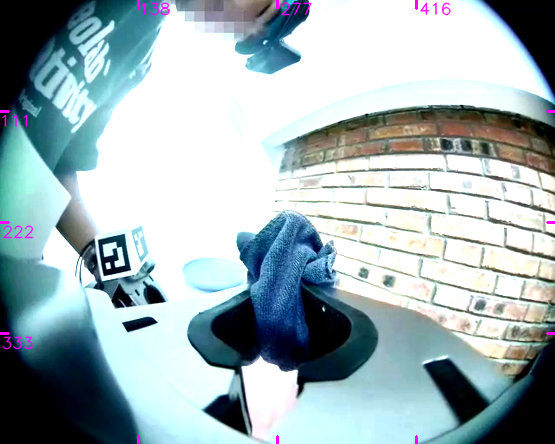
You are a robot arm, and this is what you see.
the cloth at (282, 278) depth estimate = 0.084 meters
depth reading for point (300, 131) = 0.515 meters
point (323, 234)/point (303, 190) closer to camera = Point (323, 234)
